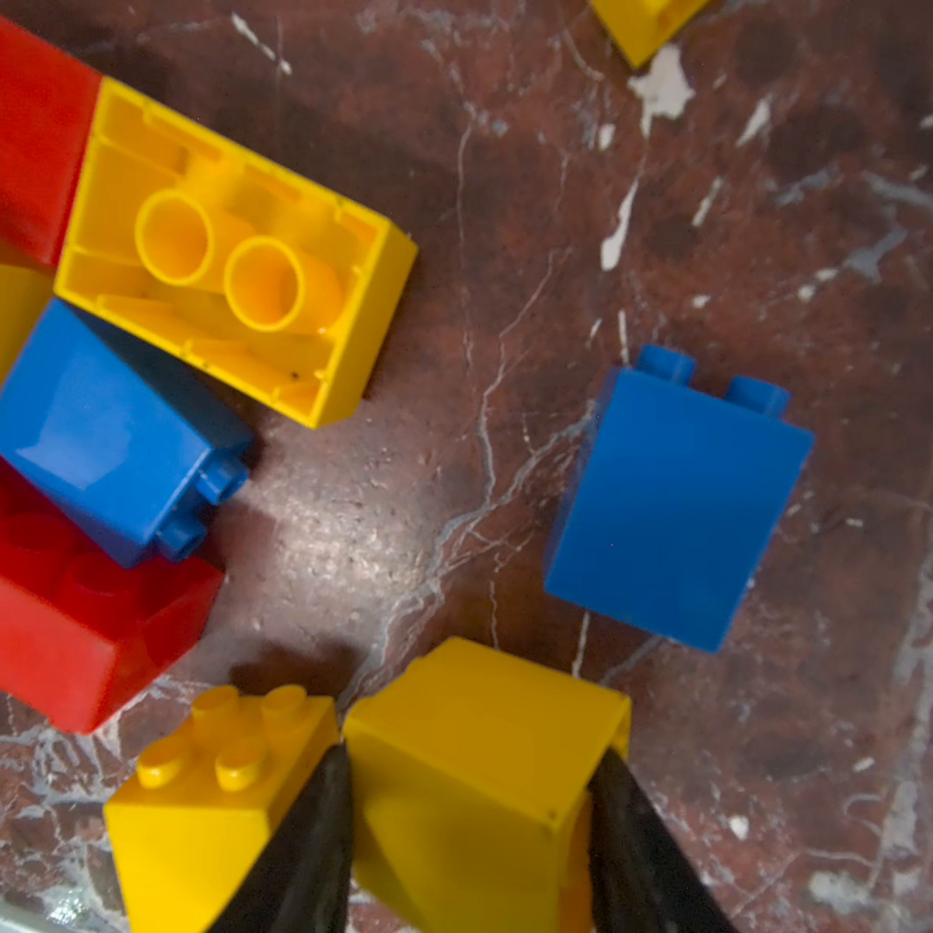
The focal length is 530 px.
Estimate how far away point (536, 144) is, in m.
0.093
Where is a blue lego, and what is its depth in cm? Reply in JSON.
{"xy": [687, 461], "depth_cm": 8.5}
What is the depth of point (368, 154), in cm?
9.7
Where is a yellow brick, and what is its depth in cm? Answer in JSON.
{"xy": [449, 794], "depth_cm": 7.8}
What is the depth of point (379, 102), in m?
0.095
